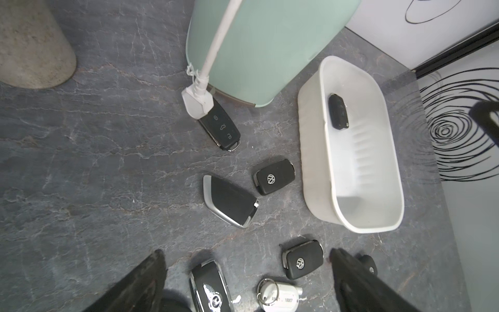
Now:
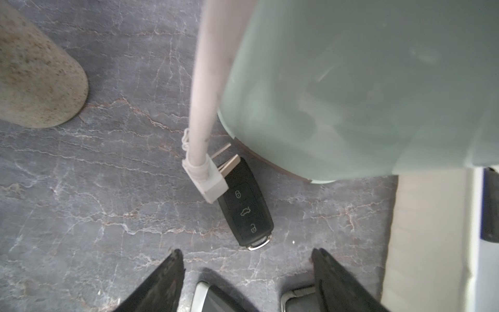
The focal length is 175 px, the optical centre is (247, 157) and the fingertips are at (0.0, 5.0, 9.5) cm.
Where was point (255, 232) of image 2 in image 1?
[230, 138]
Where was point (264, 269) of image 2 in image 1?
[239, 164]
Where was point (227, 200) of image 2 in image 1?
[209, 121]
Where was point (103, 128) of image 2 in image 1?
[98, 87]
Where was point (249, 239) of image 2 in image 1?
[228, 144]
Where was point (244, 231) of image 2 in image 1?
[224, 139]
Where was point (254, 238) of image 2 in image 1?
[231, 143]
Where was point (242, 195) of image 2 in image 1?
[218, 118]
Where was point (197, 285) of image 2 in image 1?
[203, 178]
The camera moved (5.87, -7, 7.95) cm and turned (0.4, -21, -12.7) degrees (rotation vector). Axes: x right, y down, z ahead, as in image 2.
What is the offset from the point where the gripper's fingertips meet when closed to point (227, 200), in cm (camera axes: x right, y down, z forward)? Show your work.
Match in image 1: (209, 121)
Lens distortion: small, but non-square pixels can throw off triangulation
Estimated depth: about 13.6 cm
Right of the camera: about -1.6 cm
Down from the camera: about 3.1 cm
Offset = (right, down, depth) - fingertips = (-1.6, 3.1, 13.6) - (0.0, 5.0, 9.5) = (-1.6, -1.9, 4.1) cm
Between the fingers? no
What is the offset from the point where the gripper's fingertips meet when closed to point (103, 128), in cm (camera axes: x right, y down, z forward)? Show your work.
Match in image 1: (98, 87)
Lens distortion: small
Corrected for the turn = (98, 87) rotated by (-0.4, 21, 12.7) degrees = (199, 82)
Parallax in x = 199 - 103 = 96 px
Pixels from centre = 199 - 247 = -48 px
Depth = (focal length * move right - pixels from centre * move ahead) / parallax = (175 * 5.87 - (-48) * 7.95) / 96 = (1027.25 - (-381.6)) / 96 = 1408.85 / 96 = 14.7 cm
Right of the camera = (x - centre x) * depth / focal length = (103 - 247) * 14.7 / 175 = -12.1 cm
Down from the camera = (y - centre y) * depth / focal length = (128 - 157) * 14.7 / 175 = -2.4 cm
Offset = (right, down, depth) - fingertips = (-12.1, -2.4, 14.7) - (0.0, 5.0, 9.5) = (-12.1, -7.4, 5.2) cm
Between the fingers? no
